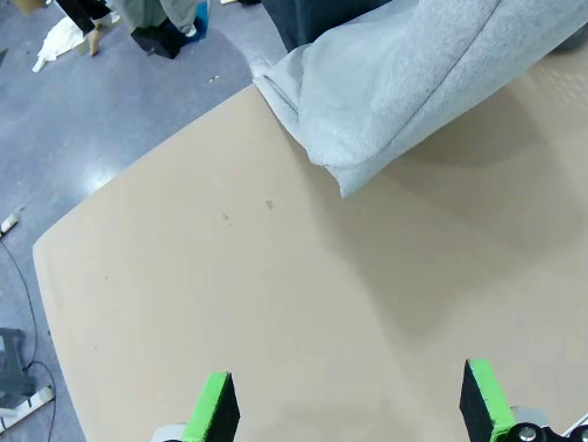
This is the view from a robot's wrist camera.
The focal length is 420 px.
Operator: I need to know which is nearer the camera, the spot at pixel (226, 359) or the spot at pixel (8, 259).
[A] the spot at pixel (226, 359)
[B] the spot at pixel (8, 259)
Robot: A
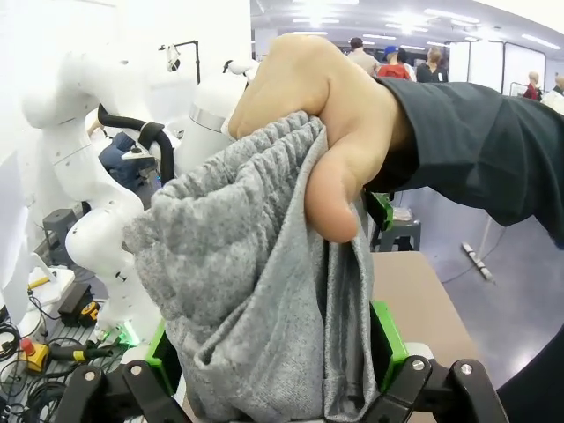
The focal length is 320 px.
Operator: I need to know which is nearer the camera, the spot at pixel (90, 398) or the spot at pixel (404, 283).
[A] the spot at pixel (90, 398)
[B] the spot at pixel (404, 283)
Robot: A
